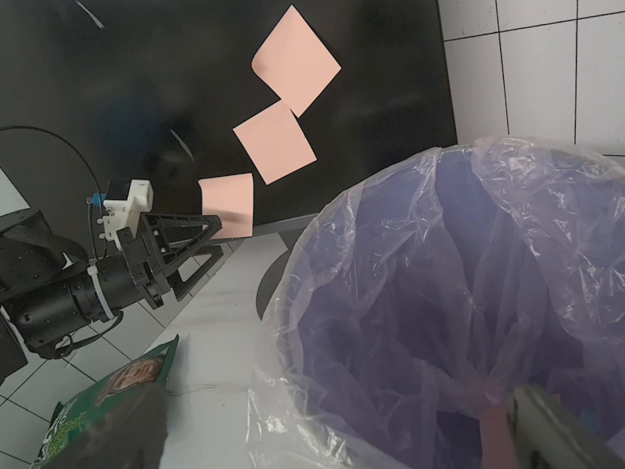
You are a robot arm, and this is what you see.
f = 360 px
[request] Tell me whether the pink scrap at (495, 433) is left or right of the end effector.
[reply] I'm going with right.
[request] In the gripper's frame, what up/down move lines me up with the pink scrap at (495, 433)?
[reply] Move the gripper 235 millimetres down.
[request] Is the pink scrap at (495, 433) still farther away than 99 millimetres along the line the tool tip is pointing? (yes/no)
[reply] yes
